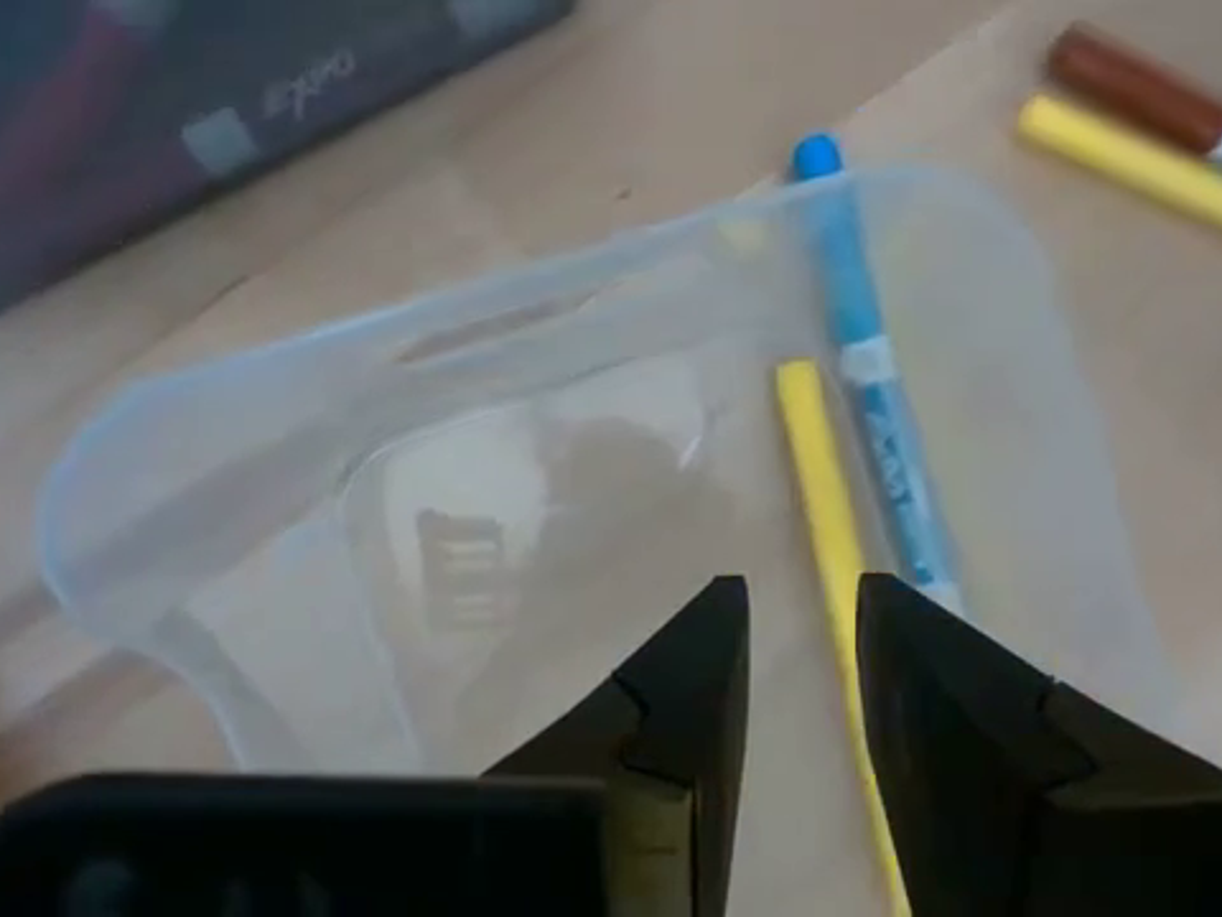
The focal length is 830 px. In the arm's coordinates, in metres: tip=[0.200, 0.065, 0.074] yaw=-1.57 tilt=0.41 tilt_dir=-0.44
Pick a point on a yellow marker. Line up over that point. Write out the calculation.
Yellow marker: at (818, 497)
Going straight down, the gripper lands at: (677, 554)
Gap right in the picture ≈ 0.032 m
Gap up in the picture ≈ 0.014 m
Picture right, in the arm's axes = (cos(yaw), sin(yaw)) = (cos(-1.57), sin(-1.57)) = (0.001, -1.000)
Picture up, in the arm's axes = (-sin(yaw), cos(yaw)) = (1.000, 0.001)
Move = gap right * picture right + gap up * picture up = 0.032 * (0.001, -1.000) + 0.014 * (1.000, 0.001) = (0.014, -0.032) m
Goal = tip + move = (0.200, 0.065) + (0.014, -0.032) = (0.214, 0.033) m
Distance to move = sqrt(0.014^2 + (-0.032)^2) = 0.035 m
Lined up before the move (within 0.02 m)? 0.035 >= 0.02, so no
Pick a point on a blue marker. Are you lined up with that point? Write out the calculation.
Blue marker: at (869, 406)
Going straight down, the gripper lands at: (677, 554)
Gap right in the picture ≈ 0.043 m
Gap up in the picture ≈ 0.035 m
Picture right, in the arm's axes = (cos(yaw), sin(yaw)) = (cos(-1.57), sin(-1.57)) = (0.001, -1.000)
Picture up, in the arm's axes = (-sin(yaw), cos(yaw)) = (1.000, 0.001)
Move = gap right * picture right + gap up * picture up = 0.043 * (0.001, -1.000) + 0.035 * (1.000, 0.001) = (0.035, -0.043) m
Goal = tip + move = (0.200, 0.065) + (0.035, -0.043) = (0.235, 0.022) m
Distance to move = sqrt(0.035^2 + (-0.043)^2) = 0.055 m
Lined up (within 0.02 m)? 0.055 >= 0.02, so no
